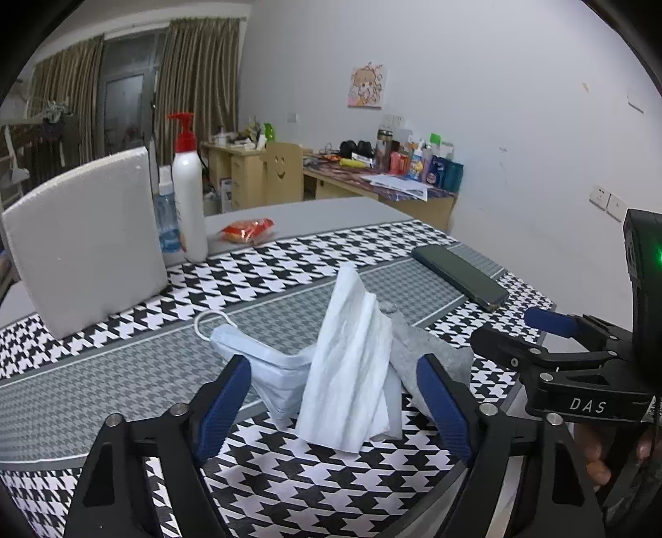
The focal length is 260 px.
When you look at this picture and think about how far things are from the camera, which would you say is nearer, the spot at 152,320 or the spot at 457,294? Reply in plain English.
The spot at 152,320, by the look of it.
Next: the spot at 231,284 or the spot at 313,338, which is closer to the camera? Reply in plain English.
The spot at 313,338, I think.
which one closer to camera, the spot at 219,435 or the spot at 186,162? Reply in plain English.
The spot at 219,435 is nearer the lens.
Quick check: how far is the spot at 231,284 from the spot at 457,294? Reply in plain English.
It comes to 29 centimetres.
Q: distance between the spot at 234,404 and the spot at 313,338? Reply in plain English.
About 15 centimetres apart.
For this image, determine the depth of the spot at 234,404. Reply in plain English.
Somewhere near 9 centimetres.
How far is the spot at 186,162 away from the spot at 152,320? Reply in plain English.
Roughly 18 centimetres in a straight line.
